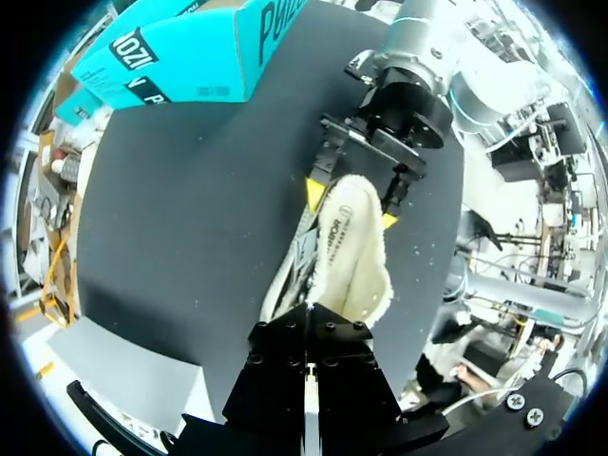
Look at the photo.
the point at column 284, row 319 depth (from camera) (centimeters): 9
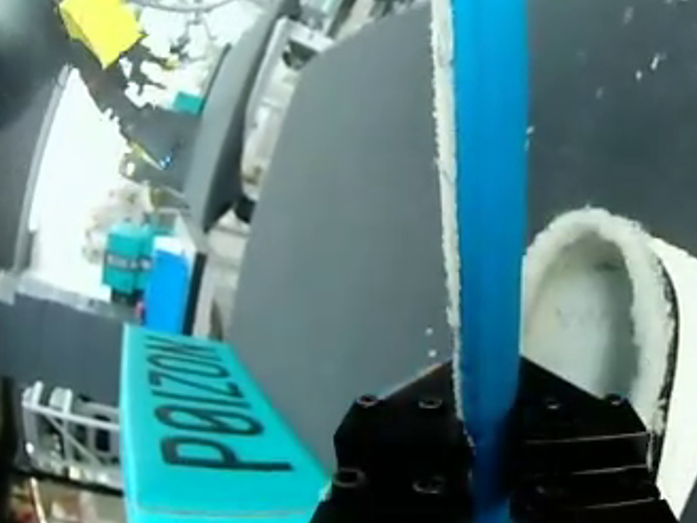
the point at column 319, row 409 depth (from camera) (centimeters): 36
